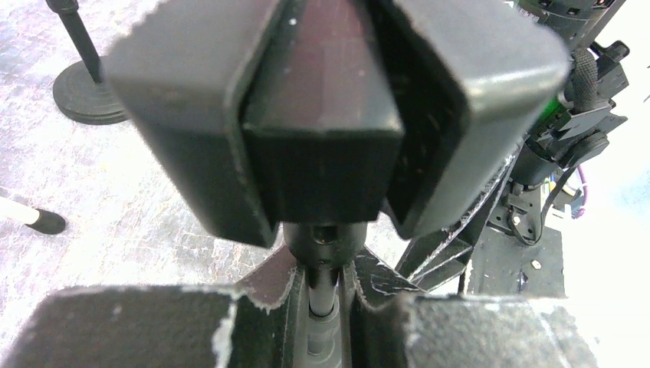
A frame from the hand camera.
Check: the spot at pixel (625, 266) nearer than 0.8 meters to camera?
Yes.
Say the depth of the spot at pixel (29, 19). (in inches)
18.1 inches from the camera.
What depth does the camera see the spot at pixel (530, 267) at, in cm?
It's roughly 37.2 centimeters from the lens.
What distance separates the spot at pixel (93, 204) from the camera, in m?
The depth is 0.333 meters.
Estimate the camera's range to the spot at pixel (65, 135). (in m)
About 0.371 meters from the camera.
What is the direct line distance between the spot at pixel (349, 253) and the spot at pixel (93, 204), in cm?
Around 34.6 centimeters.
